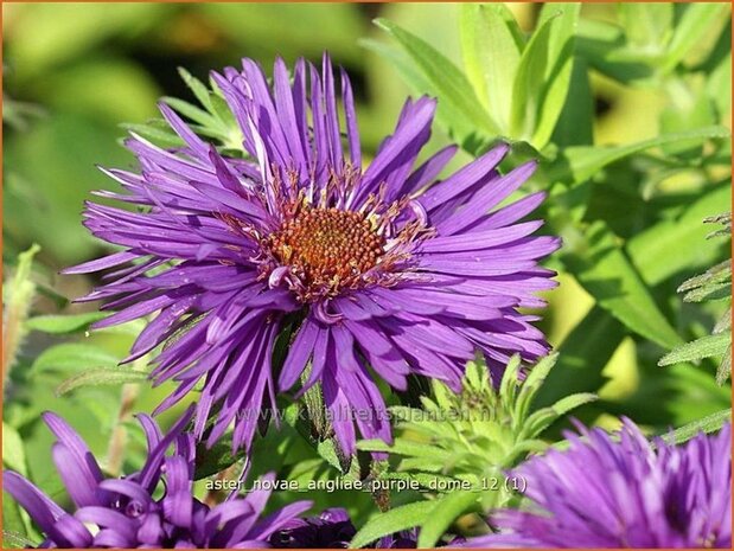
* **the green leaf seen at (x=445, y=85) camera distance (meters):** 0.159
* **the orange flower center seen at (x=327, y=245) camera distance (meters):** 0.142
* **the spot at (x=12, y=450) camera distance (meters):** 0.156
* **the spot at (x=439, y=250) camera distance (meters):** 0.139
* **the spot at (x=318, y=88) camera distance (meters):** 0.143
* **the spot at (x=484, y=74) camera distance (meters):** 0.161
